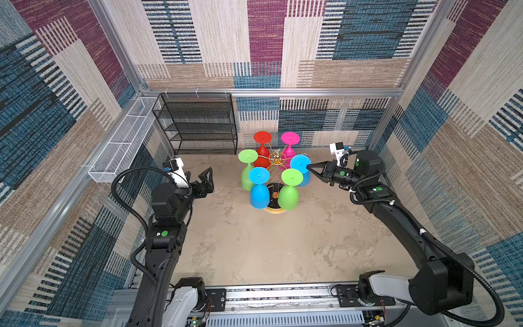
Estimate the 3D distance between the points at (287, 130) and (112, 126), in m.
0.812
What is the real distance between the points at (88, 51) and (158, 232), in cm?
65.2
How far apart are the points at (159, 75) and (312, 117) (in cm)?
75.9
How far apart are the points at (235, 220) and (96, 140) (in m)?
0.604
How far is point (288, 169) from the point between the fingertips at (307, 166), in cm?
6.8
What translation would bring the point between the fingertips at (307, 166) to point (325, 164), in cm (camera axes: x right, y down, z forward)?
5.3, -0.7, -4.4
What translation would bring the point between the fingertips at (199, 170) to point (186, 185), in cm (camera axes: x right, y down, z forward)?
-1.1, 4.3, -9.2
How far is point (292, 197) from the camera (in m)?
0.772
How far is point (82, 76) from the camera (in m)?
0.654
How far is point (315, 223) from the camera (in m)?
0.939
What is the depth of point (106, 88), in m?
0.755
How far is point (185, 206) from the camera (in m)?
0.584
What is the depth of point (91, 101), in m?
0.684
